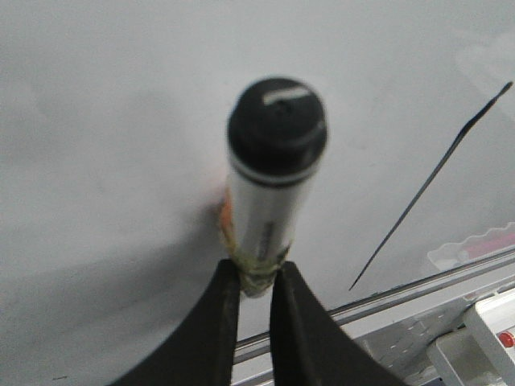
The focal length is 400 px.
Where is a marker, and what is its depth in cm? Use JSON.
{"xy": [276, 128], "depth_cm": 8.8}
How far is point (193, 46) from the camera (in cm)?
8.8
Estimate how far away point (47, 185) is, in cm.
9.9
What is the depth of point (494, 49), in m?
0.130
